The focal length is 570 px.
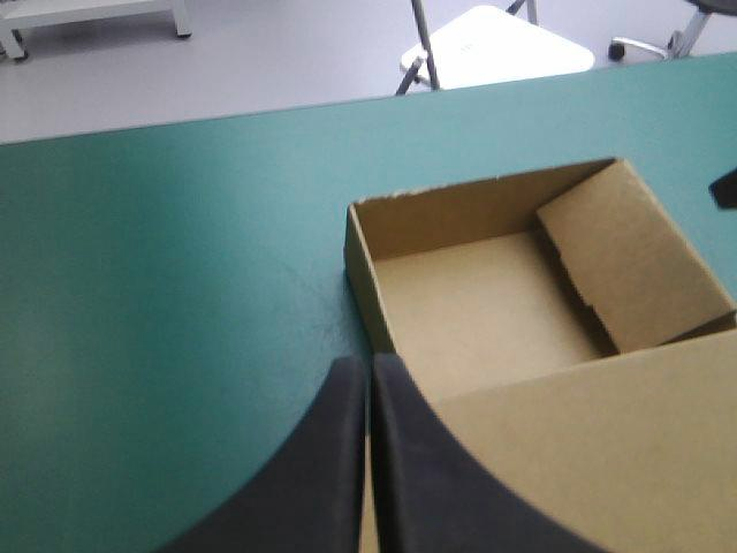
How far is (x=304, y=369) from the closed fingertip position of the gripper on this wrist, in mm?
431

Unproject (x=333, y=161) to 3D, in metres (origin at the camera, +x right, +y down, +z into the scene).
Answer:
(-0.038, -0.108, 0.711)

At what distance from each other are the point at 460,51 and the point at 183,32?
139.8 centimetres

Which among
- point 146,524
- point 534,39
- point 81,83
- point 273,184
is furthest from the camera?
point 81,83

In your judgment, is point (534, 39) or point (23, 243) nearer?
point (23, 243)

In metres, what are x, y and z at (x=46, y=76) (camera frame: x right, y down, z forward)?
(-1.197, -0.649, 2.172)

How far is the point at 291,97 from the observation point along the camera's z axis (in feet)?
7.13

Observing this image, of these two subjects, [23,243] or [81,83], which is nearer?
[23,243]

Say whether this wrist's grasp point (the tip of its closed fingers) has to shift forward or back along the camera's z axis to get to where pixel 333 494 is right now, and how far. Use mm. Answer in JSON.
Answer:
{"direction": "back", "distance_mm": 50}

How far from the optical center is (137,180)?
0.67 meters

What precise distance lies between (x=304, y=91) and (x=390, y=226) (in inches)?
69.16

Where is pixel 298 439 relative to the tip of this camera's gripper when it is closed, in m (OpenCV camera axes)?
(-0.011, -0.003, -0.036)

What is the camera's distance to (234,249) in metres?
0.62

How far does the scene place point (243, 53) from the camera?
7.642ft

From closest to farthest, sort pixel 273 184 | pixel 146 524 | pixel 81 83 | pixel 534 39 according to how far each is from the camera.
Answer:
pixel 146 524
pixel 273 184
pixel 534 39
pixel 81 83

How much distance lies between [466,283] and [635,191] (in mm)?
184

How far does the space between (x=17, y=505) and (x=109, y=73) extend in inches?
81.86

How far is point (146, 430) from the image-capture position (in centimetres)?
49.7

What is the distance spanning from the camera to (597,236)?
0.57m

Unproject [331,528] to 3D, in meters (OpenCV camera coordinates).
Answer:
(-0.004, 0.030, 0.062)

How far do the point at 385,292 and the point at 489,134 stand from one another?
11.56 inches

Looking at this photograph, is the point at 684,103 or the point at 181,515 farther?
the point at 684,103

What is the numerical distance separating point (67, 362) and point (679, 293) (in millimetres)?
550

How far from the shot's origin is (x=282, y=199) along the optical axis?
667mm

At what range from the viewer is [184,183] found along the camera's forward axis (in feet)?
2.21

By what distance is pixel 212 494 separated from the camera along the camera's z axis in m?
0.47

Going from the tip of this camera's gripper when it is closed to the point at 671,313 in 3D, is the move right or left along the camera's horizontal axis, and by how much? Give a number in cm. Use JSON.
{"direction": "right", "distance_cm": 26.6}
